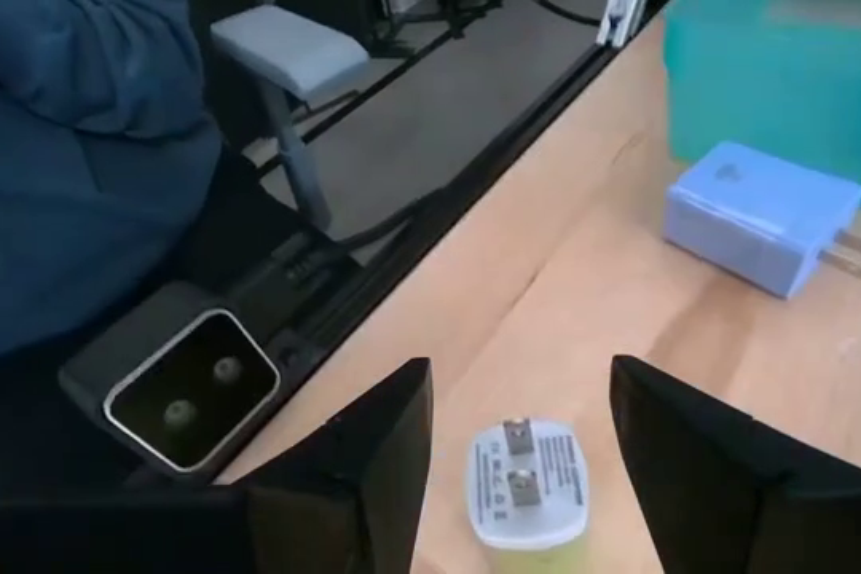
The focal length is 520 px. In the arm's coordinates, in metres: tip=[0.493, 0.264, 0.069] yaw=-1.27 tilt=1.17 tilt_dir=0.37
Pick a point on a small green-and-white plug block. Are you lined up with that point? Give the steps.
Small green-and-white plug block: pixel (523, 490)
Going straight down, the gripper lands at: (542, 451)
Offset right in the image ≈ -0.005 m
Offset up in the image ≈ -0.010 m
Image right, in the arm's axes = (cos(yaw), sin(yaw)) = (cos(-1.27), sin(-1.27)) = (0.296, -0.955)
Image up, in the arm's axes = (-sin(yaw), cos(yaw)) = (0.955, 0.296)
Move = offset right × image right + offset up × image up = -0.005 × (0.296, -0.955) + (-0.010) × (0.955, 0.296) = (-0.011, 0.002) m
Target = tip + move = (0.493, 0.264) + (-0.011, 0.002) = (0.482, 0.266) m
Length of the move = √((-0.011)² + 0.002²) = 0.011 m
Lined up (within 0.02 m)? 0.011 < 0.02, so yes
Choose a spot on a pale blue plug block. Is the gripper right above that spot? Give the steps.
Pale blue plug block: pixel (767, 216)
Going straight down, the gripper lands at: (542, 451)
Offset right in the image ≈ 0.090 m
Offset up in the image ≈ 0.088 m
Image right, in the arm's axes = (cos(yaw), sin(yaw)) = (cos(-1.27), sin(-1.27)) = (0.296, -0.955)
Image up, in the arm's axes = (-sin(yaw), cos(yaw)) = (0.955, 0.296)
Move = offset right × image right + offset up × image up = 0.090 × (0.296, -0.955) + 0.088 × (0.955, 0.296) = (0.111, -0.060) m
Target = tip + move = (0.493, 0.264) + (0.111, -0.060) = (0.604, 0.204) m
Length of the move = √(0.111² + (-0.060)²) = 0.126 m
Lined up (within 0.02 m)? 0.126 ≥ 0.02, so no
